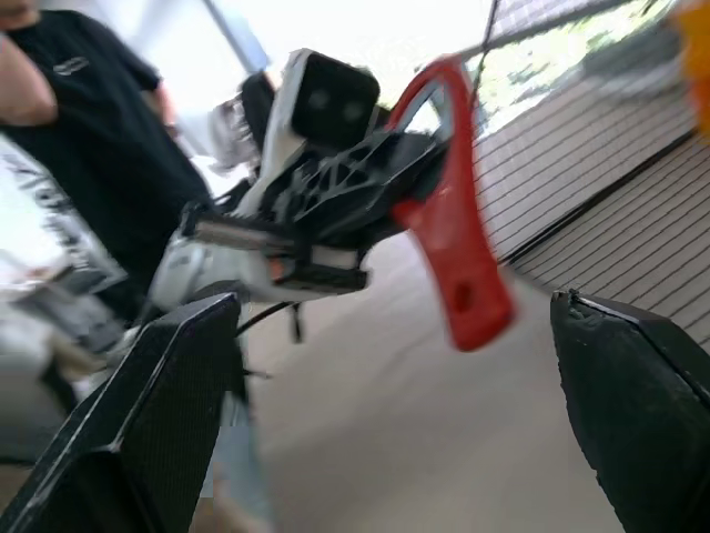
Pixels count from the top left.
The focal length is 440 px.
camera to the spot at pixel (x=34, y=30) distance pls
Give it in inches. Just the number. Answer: 35.3
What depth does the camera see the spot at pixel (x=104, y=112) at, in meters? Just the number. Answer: 0.952
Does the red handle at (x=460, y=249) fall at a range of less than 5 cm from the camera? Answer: No
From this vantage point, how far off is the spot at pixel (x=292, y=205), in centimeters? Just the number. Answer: 18.3
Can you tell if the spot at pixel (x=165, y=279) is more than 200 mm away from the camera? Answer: Yes
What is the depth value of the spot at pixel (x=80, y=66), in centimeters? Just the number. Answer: 93.3
